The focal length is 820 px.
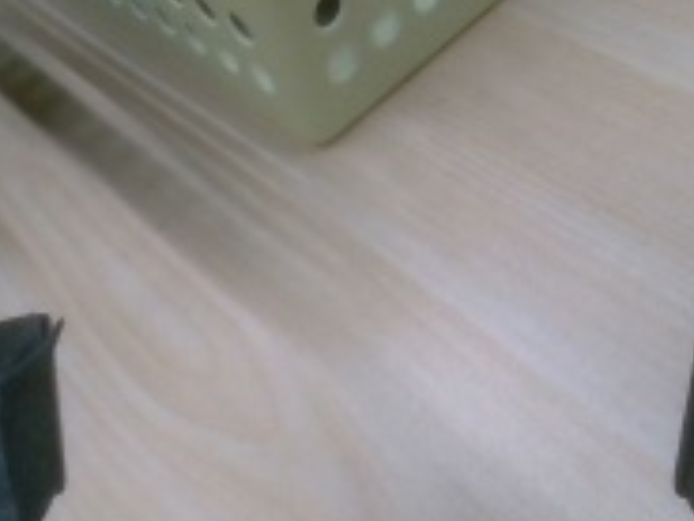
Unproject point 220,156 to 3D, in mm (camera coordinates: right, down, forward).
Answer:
(-35, -29, 227)

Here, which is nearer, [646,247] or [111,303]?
[646,247]

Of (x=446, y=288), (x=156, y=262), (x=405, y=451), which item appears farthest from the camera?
(x=156, y=262)

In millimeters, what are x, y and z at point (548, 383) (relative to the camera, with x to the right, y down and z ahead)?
(40, 25, 168)

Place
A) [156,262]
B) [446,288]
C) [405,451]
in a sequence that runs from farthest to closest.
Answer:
[156,262]
[446,288]
[405,451]

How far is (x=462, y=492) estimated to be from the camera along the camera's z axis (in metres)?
0.158

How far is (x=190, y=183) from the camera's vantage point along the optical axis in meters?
0.224

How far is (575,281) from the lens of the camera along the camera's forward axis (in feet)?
0.592

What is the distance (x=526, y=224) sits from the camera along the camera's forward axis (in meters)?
0.191

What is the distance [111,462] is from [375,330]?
6.6 cm

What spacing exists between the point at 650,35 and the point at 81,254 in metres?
0.159

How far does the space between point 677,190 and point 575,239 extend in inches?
0.99

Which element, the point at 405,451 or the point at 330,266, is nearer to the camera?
the point at 405,451

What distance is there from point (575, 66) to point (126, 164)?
12.5 centimetres

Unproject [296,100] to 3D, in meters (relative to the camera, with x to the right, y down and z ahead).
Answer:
(-0.013, -0.039, 0.204)

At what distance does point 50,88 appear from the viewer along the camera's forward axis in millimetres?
264

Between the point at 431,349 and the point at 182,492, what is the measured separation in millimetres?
61

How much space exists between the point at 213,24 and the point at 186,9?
0.011 metres

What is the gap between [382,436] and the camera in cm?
16.9

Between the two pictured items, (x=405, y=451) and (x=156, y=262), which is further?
(x=156, y=262)

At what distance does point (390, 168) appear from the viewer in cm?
21.1

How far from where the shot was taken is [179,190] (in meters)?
0.223

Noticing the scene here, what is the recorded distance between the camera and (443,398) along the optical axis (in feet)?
0.560
